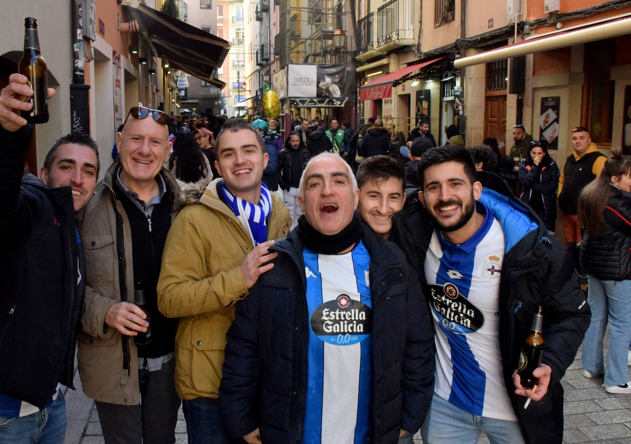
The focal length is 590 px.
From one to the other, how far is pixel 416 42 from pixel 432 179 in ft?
56.5

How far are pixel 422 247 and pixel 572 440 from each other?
2228 millimetres

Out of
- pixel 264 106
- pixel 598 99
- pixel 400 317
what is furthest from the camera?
pixel 264 106

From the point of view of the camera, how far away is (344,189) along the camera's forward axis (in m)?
2.47

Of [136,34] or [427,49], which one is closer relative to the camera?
[136,34]

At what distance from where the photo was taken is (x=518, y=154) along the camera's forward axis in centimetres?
1073

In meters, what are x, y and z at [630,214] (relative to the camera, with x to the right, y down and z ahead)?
(2.45, -0.06, 4.66)

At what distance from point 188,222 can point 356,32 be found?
24373mm

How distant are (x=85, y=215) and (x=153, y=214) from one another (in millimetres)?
320

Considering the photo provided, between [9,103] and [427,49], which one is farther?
[427,49]

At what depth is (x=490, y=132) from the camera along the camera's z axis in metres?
14.5

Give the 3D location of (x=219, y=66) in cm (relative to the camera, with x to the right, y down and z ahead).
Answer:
(-264, -425, 1597)

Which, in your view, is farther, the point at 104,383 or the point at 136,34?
the point at 136,34

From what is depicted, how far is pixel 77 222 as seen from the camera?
272 cm

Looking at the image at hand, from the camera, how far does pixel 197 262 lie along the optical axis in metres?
2.57

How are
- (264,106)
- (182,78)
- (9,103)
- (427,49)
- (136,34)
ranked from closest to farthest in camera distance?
(9,103) < (136,34) < (427,49) < (264,106) < (182,78)

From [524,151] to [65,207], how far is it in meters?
9.71

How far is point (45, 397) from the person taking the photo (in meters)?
2.28

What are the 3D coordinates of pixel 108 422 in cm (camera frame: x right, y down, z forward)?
(-99, 96, 277)

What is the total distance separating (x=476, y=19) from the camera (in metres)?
14.3

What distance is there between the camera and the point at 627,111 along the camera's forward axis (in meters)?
9.34

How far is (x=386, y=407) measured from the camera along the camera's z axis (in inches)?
94.7

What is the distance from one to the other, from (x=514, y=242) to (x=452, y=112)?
15.1 metres
